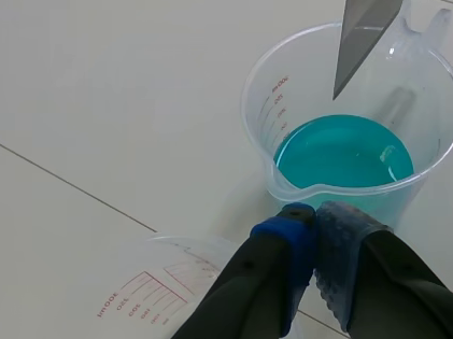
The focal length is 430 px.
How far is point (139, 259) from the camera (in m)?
0.261
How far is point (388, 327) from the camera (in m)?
0.091
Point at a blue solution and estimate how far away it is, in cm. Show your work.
Pixel: (334, 150)
Endpoints: (275, 152), (406, 150)
Size in the image = √((406 − 275)² + (152 − 150)²) = 131 px
True size ≈ 7.5 cm
Distance from the camera = focal length × true size ÷ size in the image = 430 × 7.5 ÷ 131 = 24.6 cm
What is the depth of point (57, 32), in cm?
35.6
